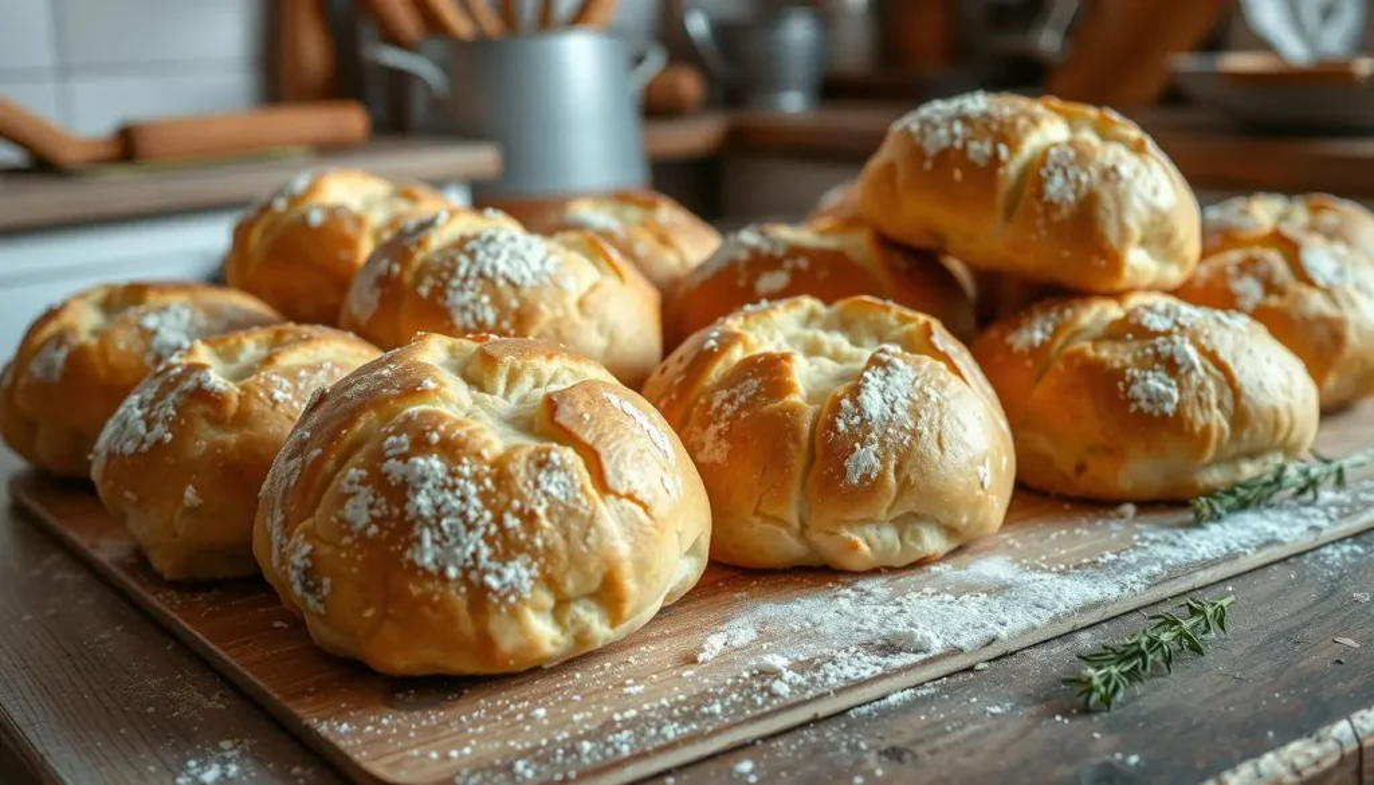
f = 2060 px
Can I get the width of the baked bun near (479, 509), in millimeters? Tell me briefly.
Just about 110 mm.
Tell me the distance from the viewpoint to the green herb sprig near (1147, 652). In millimeters, please. Tell me briefly.
Around 505 mm.
Could you work out the distance between the green herb sprig near (1147, 652) and the baked bun near (479, 509), in millimeters? Tell me briefly.
Just about 167 mm.
What is the distance between the camera and the baked bun near (479, 509), in millimeters? Tell me briefly.
498 mm.
